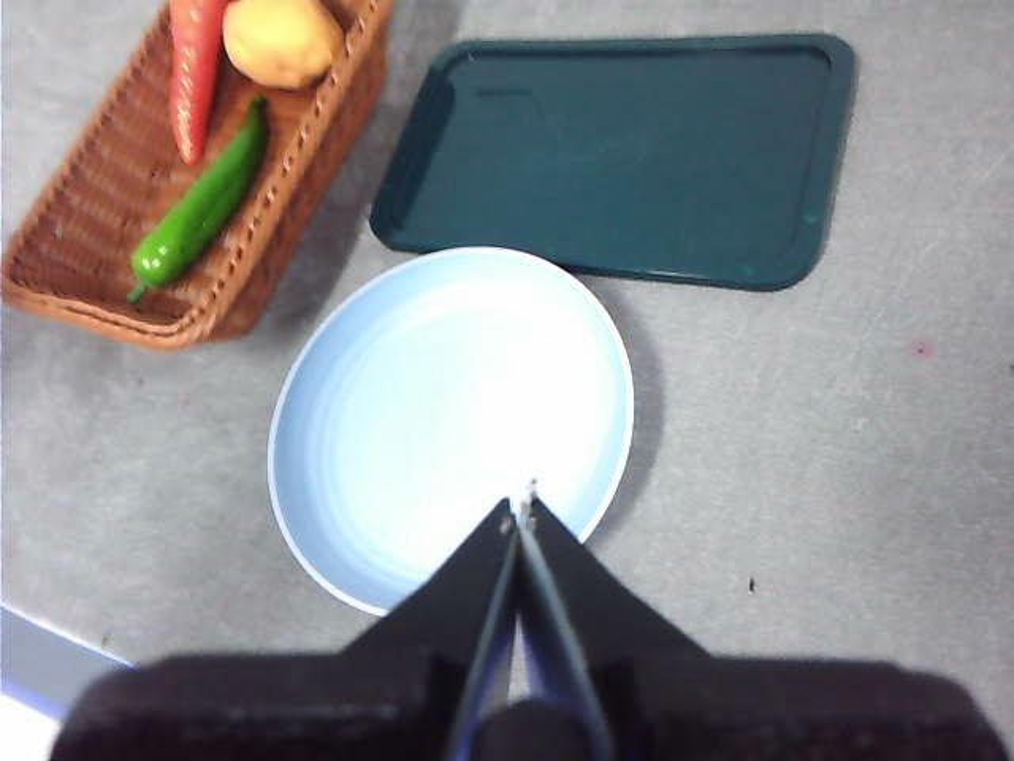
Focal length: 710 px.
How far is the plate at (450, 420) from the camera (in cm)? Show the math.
Physical size: about 19.8 cm
Edge pixels: (269, 483), (626, 353)
Apparent size = sqrt((626 - 269)^2 + (483 - 353)^2) = 380 px
Depth = focal length * physical size / apparent size = 710 * 19.8 / 380 = 37.0 cm
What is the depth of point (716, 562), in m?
0.321
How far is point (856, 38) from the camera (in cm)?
40.6
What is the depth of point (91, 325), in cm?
41.1
